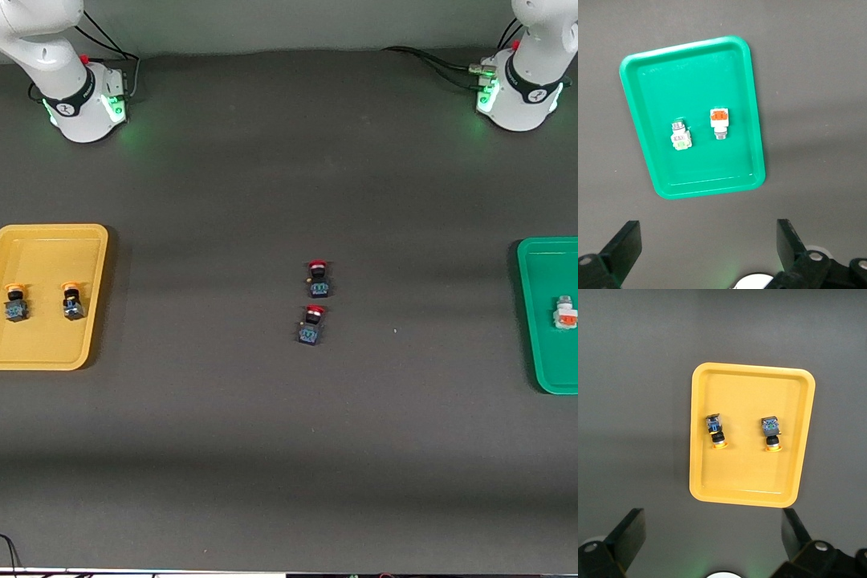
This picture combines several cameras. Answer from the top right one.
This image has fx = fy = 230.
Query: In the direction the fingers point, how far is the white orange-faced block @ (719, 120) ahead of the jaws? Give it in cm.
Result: 33.3
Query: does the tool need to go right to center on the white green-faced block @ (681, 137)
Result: No
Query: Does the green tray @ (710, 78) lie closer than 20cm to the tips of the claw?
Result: No
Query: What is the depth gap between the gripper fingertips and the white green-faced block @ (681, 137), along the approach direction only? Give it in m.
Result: 0.347
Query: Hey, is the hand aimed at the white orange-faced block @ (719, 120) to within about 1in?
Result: No
